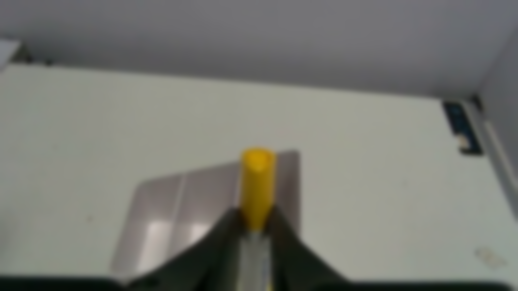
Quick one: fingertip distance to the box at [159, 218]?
My estimate: 262 mm.
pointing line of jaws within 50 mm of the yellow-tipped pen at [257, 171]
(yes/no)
Yes.
